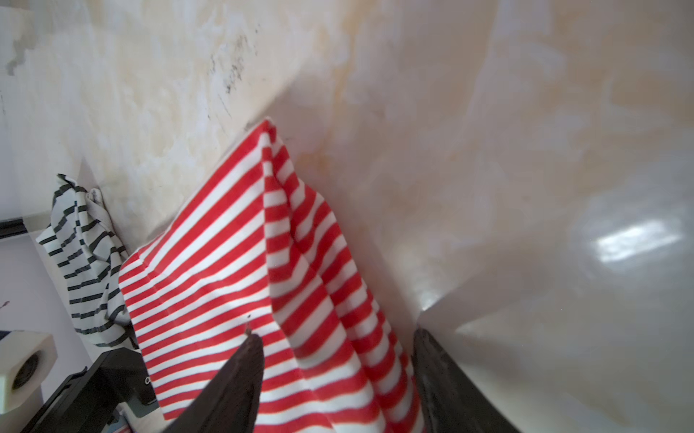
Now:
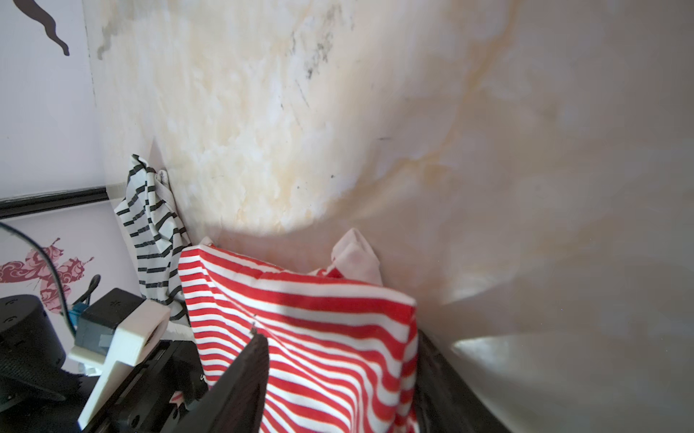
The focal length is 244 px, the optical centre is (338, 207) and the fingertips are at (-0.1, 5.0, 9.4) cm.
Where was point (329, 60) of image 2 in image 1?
[242, 78]
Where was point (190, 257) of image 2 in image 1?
[131, 263]
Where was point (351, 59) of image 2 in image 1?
[258, 78]
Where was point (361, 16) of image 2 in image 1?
[262, 45]
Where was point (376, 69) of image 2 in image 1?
[276, 85]
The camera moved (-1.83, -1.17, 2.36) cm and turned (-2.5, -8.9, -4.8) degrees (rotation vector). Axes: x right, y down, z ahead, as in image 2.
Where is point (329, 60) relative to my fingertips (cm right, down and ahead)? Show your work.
In image 1: (242, 78)
Lens distortion: small
With the camera's turn undone = (242, 78) rotated by (2.5, 8.9, 4.8) degrees = (293, 64)
Shift in x = 293 - 329 = -36 px
Pixels from centre = 293 - 338 = -45 px
Depth = (focal length * move right - pixels from centre * move ahead) / shift = (244 * (-1.83) - (-45) * 2.36) / (-36) = (-446.52 - (-106.2)) / (-36) = -340.32 / (-36) = 9.5 cm
Right of the camera ≈ -0.3 cm
Down from the camera ≈ -5.3 cm
From the fingertips = (right, down, depth) - fingertips = (-0.3, -5.3, 9.5) - (-0.1, 5.0, 9.4) = (-0.2, -10.3, 0.1) cm
Would the fingertips close on that exact spot? no
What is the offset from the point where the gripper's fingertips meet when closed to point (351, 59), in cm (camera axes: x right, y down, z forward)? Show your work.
In image 1: (258, 78)
Lens distortion: small
With the camera's turn undone = (258, 78) rotated by (2.5, 8.9, 4.8) degrees = (308, 64)
Shift in x = 308 - 351 = -43 px
Pixels from centre = 308 - 338 = -30 px
Depth = (focal length * move right - pixels from centre * move ahead) / shift = (244 * (-1.83) - (-30) * 2.36) / (-43) = (-446.52 - (-70.8)) / (-43) = -375.72 / (-43) = 8.7 cm
Right of the camera ≈ 0.5 cm
Down from the camera ≈ -5.0 cm
From the fingertips = (right, down, depth) - fingertips = (0.5, -5.0, 8.7) - (-0.1, 5.0, 9.4) = (0.6, -10.0, -0.7) cm
Would the fingertips close on that exact spot? no
